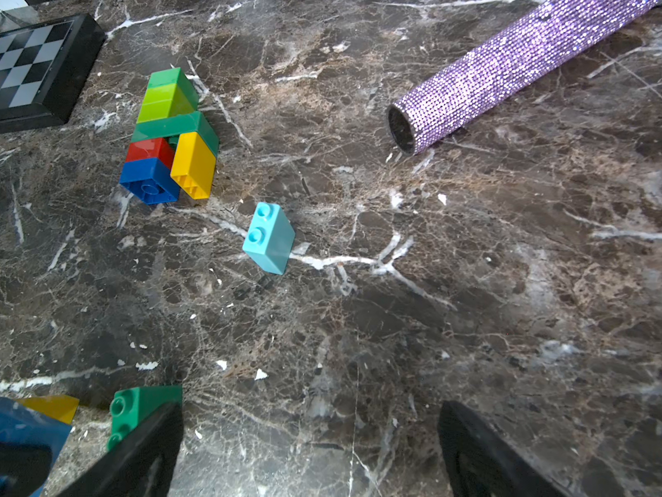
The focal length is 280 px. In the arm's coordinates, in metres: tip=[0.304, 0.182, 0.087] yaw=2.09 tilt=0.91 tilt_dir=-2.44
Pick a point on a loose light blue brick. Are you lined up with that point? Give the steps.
Loose light blue brick: pixel (268, 239)
Where the gripper would land if lowered straight down: (337, 404)
Error right in the image ≈ -0.033 m
Error up in the image ≈ 0.083 m
Image right, in the arm's axes = (cos(yaw), sin(yaw)) = (cos(2.09), sin(2.09)) = (-0.496, 0.868)
Image up, in the arm's axes = (-sin(yaw), cos(yaw)) = (-0.868, -0.496)
Move = error right * image right + error up * image up = -0.033 * (-0.496, 0.868) + 0.083 * (-0.868, -0.496) = (-0.056, -0.070) m
Target = tip + move = (0.304, 0.182) + (-0.056, -0.070) = (0.248, 0.112) m
Length of the move = sqrt((-0.056)^2 + (-0.070)^2) = 0.090 m
Lined up (within 0.02 m)? 0.090 >= 0.02, so no
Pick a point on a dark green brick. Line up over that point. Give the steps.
Dark green brick: pixel (129, 408)
Where the gripper would land if lowered straight down: (337, 404)
Error right in the image ≈ -0.106 m
Error up in the image ≈ -0.003 m
Image right, in the arm's axes = (cos(yaw), sin(yaw)) = (cos(2.09), sin(2.09)) = (-0.496, 0.868)
Image up, in the arm's axes = (-sin(yaw), cos(yaw)) = (-0.868, -0.496)
Move = error right * image right + error up * image up = -0.106 * (-0.496, 0.868) + (-0.003) * (-0.868, -0.496) = (0.055, -0.091) m
Target = tip + move = (0.304, 0.182) + (0.055, -0.091) = (0.359, 0.091) m
Length of the move = sqrt(0.055^2 + (-0.091)^2) = 0.106 m
Lined up to begin with (within 0.02 m)? 0.106 >= 0.02, so no
